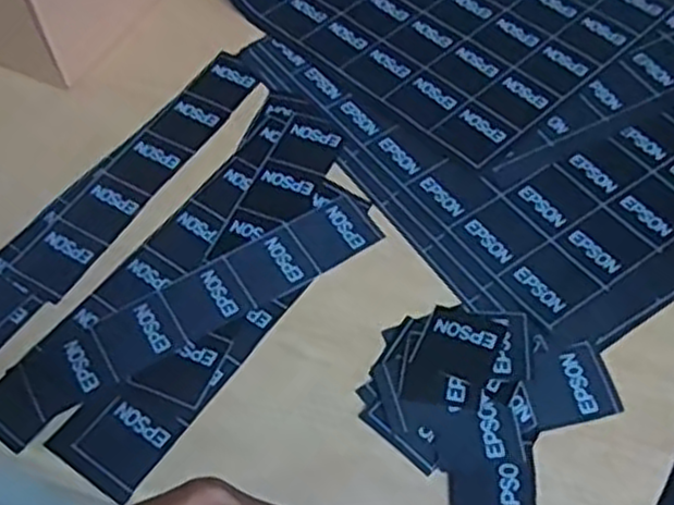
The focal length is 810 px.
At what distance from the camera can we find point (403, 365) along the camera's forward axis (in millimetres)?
409

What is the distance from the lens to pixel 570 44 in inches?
21.11

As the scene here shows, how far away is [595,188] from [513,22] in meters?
0.147

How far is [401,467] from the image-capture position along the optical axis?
0.381m

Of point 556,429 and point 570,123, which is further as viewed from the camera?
point 570,123

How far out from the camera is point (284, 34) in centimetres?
55.8

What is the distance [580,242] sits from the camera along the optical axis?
0.447 metres

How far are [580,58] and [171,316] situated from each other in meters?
0.308

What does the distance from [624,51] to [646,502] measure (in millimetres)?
298

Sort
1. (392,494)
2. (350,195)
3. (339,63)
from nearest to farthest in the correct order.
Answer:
(392,494), (350,195), (339,63)

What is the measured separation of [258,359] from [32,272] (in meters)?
0.146

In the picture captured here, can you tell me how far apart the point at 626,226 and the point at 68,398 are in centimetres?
31.2

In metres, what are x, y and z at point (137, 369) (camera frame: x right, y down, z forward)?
(-0.102, 0.060, 0.417)

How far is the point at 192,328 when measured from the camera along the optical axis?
1.410 feet

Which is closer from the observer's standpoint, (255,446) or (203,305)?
(255,446)

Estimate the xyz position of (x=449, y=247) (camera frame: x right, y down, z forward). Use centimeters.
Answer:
(6.2, -0.3, 45.1)

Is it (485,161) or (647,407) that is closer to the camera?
(647,407)

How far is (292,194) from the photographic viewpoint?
18.83 inches

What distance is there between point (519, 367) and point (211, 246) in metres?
0.181

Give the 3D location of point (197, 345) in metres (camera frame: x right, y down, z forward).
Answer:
(-0.073, 0.049, 0.424)

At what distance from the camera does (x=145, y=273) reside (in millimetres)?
453

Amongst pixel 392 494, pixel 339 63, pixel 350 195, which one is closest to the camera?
pixel 392 494

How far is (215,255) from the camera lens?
45.7 cm
